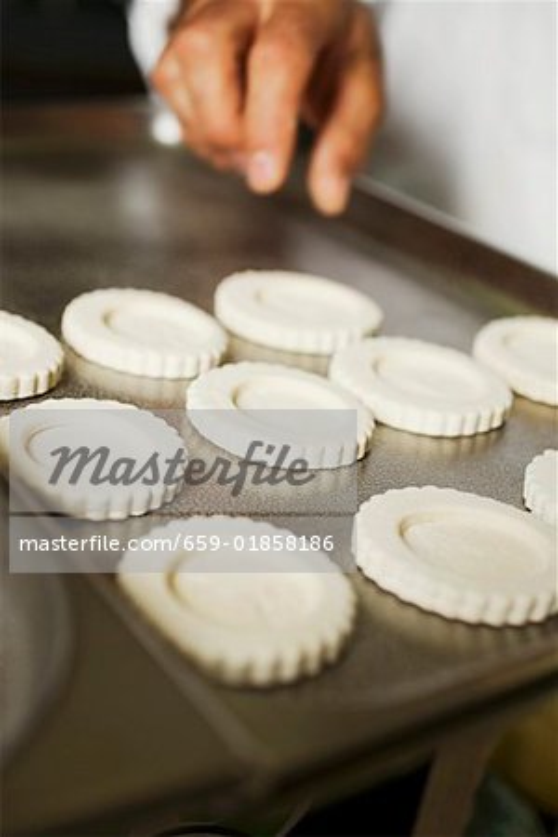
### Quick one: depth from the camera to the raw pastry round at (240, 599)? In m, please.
0.622 m.

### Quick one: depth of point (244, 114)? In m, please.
0.872 m.

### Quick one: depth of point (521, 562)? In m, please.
0.672 m.

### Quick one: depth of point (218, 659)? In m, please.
0.591 m.

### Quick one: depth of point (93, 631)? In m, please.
0.585 m.

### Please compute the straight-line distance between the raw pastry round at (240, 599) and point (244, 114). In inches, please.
12.6 in.

